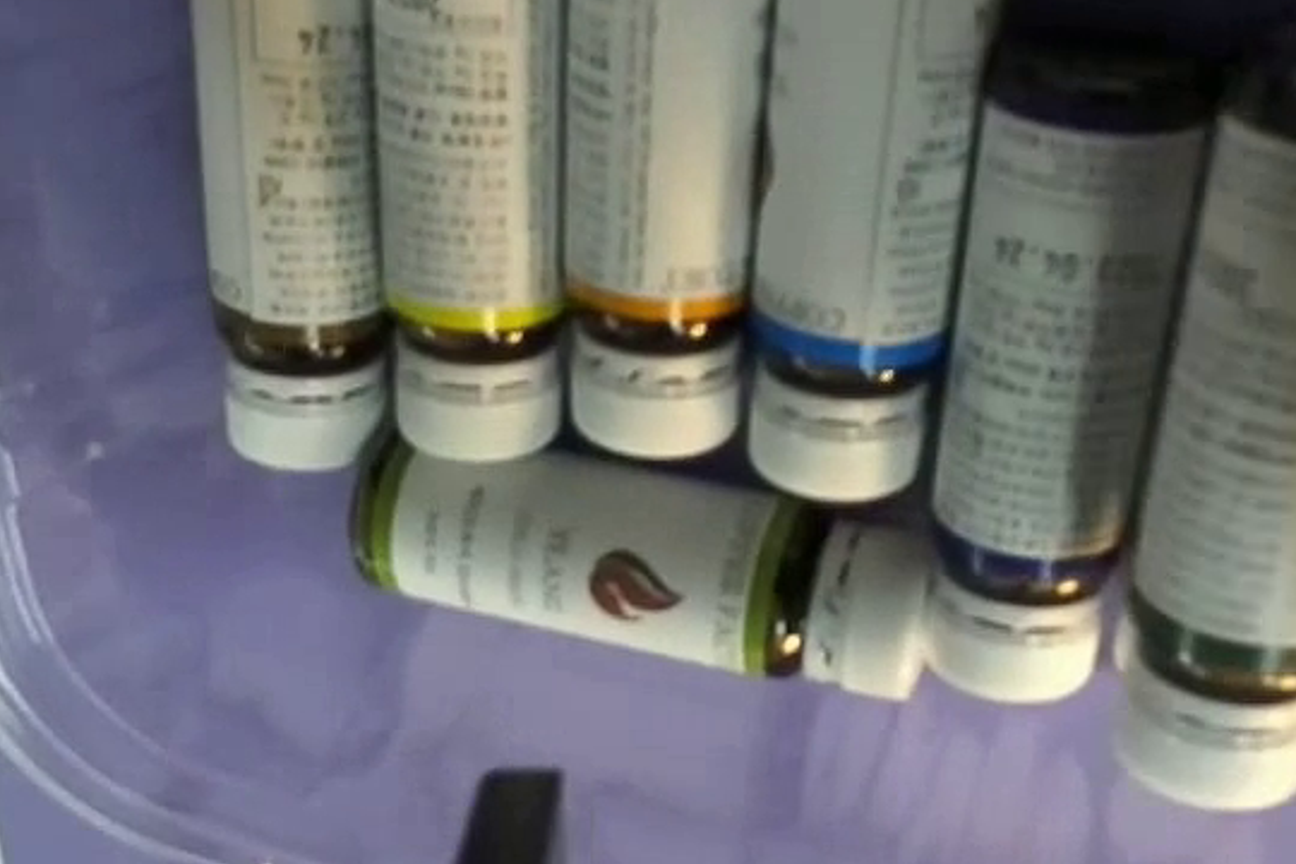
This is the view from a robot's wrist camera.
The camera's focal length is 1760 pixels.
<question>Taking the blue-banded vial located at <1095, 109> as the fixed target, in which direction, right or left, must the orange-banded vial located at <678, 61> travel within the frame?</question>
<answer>right</answer>
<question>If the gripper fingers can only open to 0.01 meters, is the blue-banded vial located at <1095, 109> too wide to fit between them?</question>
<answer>yes</answer>
